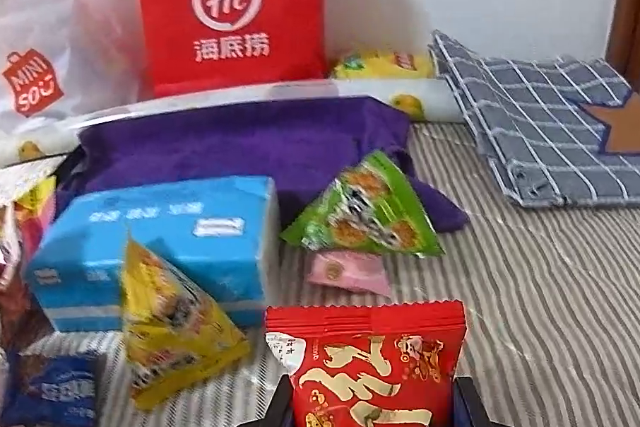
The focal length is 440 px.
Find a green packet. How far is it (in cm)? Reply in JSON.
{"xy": [369, 209], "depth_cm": 23.3}
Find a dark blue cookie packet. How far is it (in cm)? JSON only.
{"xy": [51, 388], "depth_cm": 17.9}
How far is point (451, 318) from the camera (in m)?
0.109
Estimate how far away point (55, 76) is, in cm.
39.4
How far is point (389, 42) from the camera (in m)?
0.567
